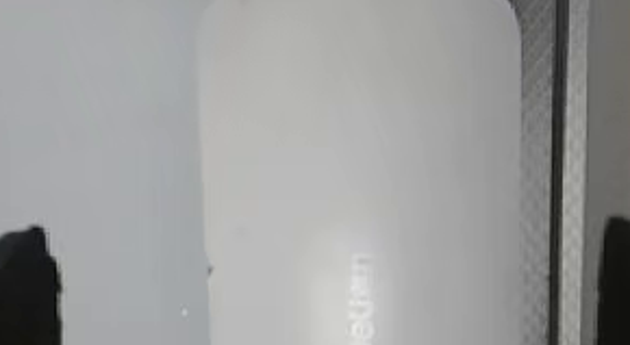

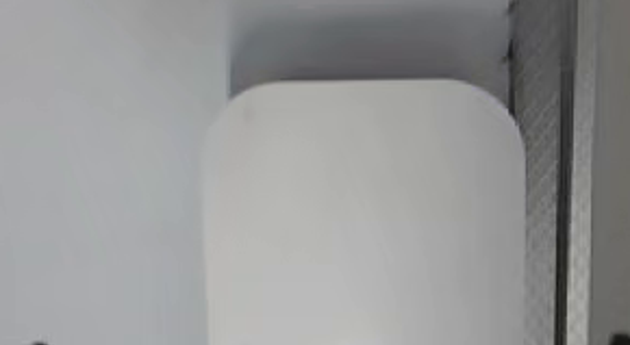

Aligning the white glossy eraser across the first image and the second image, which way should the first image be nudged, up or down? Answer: down
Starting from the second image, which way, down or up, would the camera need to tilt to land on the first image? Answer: down
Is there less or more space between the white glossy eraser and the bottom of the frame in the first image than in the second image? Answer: more
